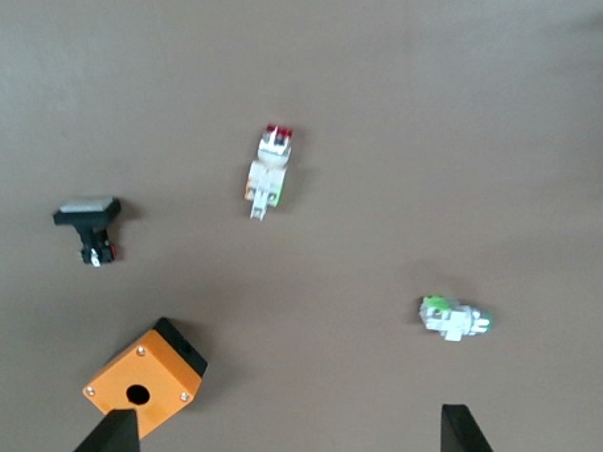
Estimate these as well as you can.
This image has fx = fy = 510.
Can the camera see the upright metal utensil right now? nope
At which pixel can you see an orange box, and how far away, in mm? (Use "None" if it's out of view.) 146,381, 466 mm
